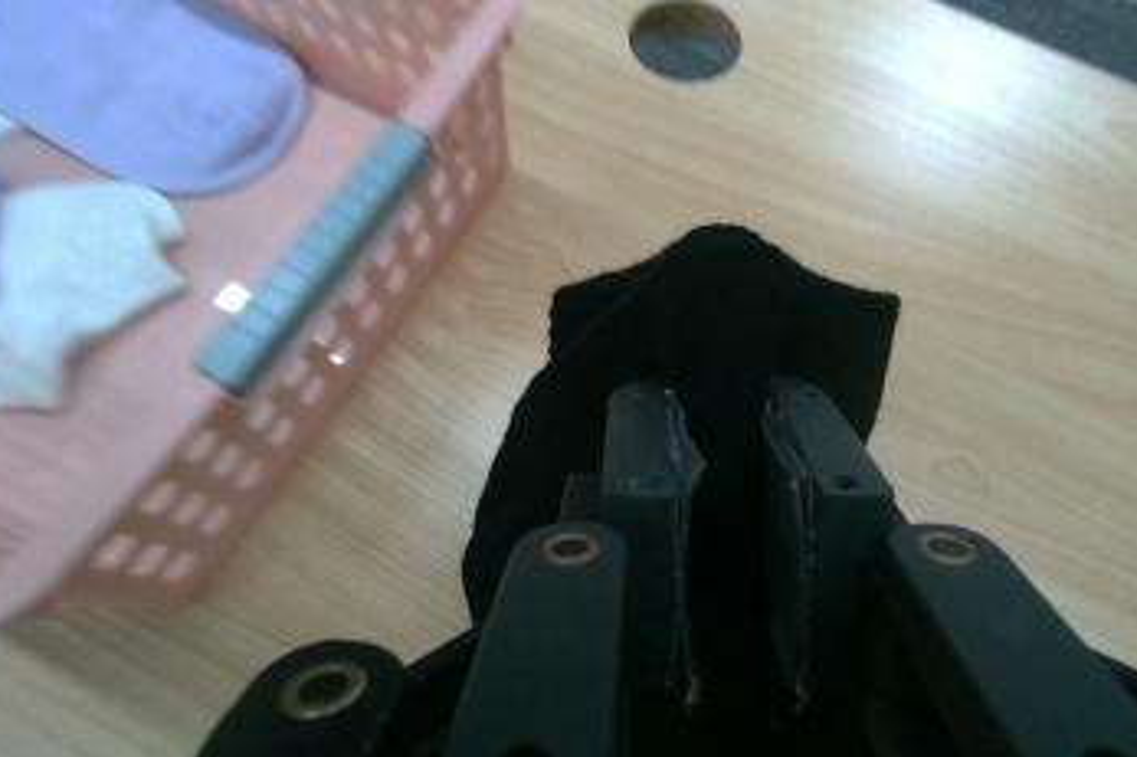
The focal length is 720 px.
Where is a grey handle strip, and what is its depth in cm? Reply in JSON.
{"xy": [309, 260], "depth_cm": 16.8}
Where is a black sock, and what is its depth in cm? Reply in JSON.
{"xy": [729, 322], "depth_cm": 10.0}
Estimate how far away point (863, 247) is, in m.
0.279
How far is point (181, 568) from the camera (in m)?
0.201
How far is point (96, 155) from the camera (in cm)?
26.4
